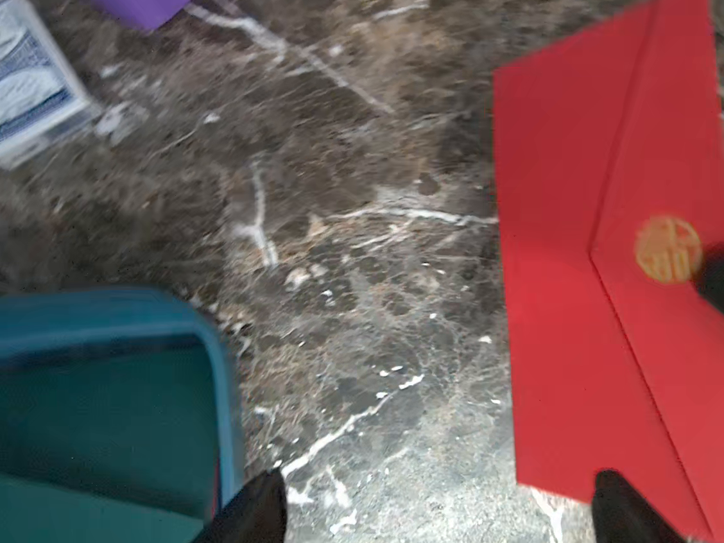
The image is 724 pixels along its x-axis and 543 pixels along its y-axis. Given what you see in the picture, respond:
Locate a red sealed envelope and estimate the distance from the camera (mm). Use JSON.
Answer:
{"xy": [576, 271], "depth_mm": 199}

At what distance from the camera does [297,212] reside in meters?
0.31

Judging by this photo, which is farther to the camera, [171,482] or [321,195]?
[321,195]

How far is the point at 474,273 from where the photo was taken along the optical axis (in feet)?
1.00

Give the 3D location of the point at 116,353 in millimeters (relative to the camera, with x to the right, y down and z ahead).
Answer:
(-145, 45, 292)

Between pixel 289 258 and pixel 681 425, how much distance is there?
0.791 feet

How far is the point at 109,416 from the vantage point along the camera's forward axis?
262 millimetres

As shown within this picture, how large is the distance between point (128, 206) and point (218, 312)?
90mm

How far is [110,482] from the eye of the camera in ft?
0.79

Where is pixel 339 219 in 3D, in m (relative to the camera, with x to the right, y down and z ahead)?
(-0.014, -0.035, 0.312)

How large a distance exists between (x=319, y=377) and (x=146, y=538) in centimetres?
11.6

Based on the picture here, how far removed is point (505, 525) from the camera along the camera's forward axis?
0.952 ft

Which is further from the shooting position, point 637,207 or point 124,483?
point 124,483

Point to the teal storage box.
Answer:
(22,315)

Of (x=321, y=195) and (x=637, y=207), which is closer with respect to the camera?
(x=637, y=207)

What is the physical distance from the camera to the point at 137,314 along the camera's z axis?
0.947 feet

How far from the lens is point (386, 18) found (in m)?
0.33

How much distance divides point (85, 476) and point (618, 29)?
329 millimetres

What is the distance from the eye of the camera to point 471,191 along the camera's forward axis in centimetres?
31.2
